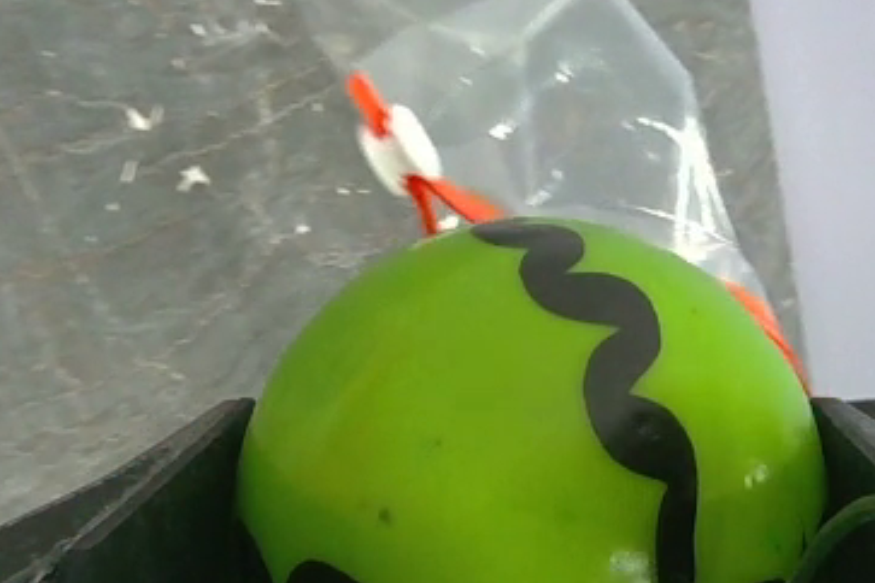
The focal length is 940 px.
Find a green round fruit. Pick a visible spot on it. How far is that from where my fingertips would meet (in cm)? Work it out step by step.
Where the fingertips would meet: at (532, 421), depth ≈ 14.9 cm
Green round fruit: at (529, 451), depth ≈ 10.0 cm
Forward = object depth − fingertip depth = 10.0 − 14.9 = -4.9 cm
Right of the fingertips ≈ 0.0 cm
Down from the fingertips ≈ -0.3 cm
Total distance = √(forward² + right² + down²) = √((-4.9)² + 0.0² + (-0.3)²) = 4.9 cm
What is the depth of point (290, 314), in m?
0.337
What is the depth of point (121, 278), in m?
0.287
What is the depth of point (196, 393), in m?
0.304
